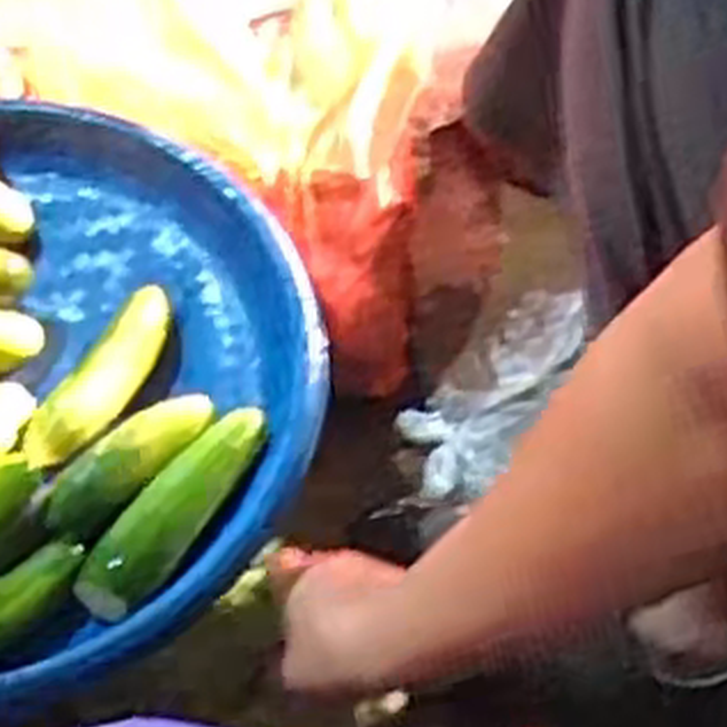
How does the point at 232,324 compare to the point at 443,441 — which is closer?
the point at 232,324

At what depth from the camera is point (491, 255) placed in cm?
91.3

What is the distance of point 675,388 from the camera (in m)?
0.434

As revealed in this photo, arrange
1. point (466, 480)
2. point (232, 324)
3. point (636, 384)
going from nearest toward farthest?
point (636, 384) → point (232, 324) → point (466, 480)

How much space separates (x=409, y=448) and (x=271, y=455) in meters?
0.216

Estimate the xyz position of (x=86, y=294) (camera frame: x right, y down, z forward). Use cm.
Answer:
(-15.7, -3.9, 72.9)

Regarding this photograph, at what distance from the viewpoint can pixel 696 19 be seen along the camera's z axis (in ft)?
1.622

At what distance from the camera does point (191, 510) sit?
613 millimetres

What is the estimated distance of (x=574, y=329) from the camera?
85.1cm

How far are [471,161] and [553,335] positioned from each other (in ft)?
0.539

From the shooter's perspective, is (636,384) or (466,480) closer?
(636,384)

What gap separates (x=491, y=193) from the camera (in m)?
0.954

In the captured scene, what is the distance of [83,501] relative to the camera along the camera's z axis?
61.5 cm

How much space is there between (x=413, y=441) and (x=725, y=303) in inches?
16.50

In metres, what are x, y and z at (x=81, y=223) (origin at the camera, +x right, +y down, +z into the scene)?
(-0.164, -0.081, 0.750)

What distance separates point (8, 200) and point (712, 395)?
0.448 metres

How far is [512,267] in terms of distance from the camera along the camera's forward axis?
2.963 ft

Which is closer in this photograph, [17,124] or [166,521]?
[166,521]

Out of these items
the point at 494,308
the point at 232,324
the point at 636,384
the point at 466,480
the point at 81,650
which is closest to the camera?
the point at 636,384

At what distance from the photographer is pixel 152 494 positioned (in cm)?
61.2

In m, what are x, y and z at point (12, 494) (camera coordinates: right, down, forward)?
(-0.164, 0.061, 0.598)

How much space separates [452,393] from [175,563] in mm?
279
